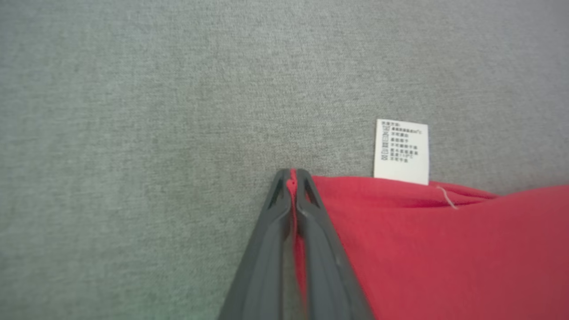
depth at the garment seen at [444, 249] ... 10.1 cm
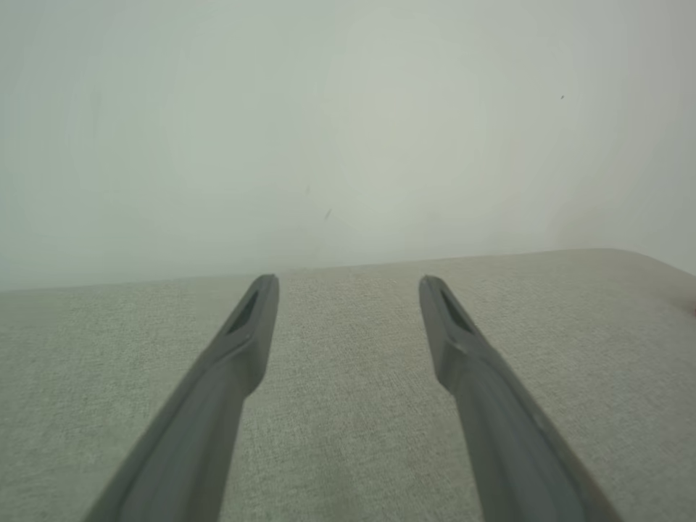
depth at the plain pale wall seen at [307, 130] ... 46.1 cm
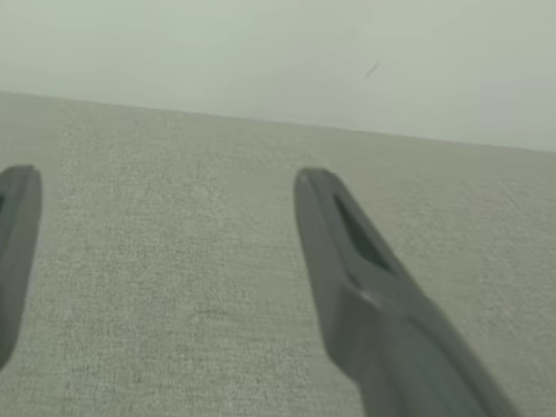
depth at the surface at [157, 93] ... 66.1 cm
